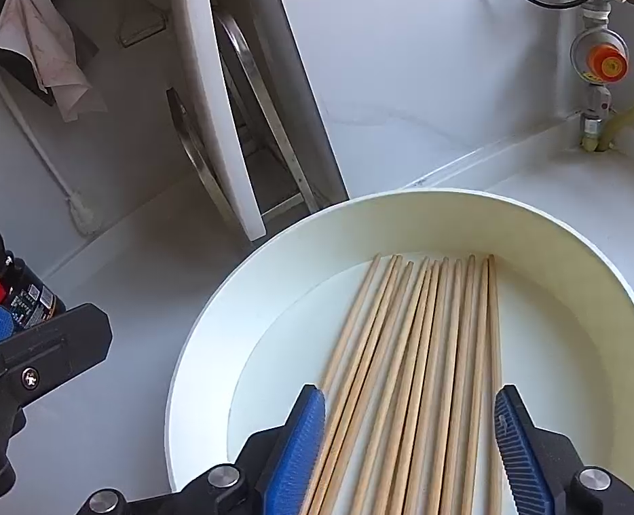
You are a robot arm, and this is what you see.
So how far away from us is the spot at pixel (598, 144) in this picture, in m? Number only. 0.369
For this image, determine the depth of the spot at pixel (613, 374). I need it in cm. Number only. 19.8
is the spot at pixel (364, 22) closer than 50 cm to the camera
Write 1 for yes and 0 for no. 1
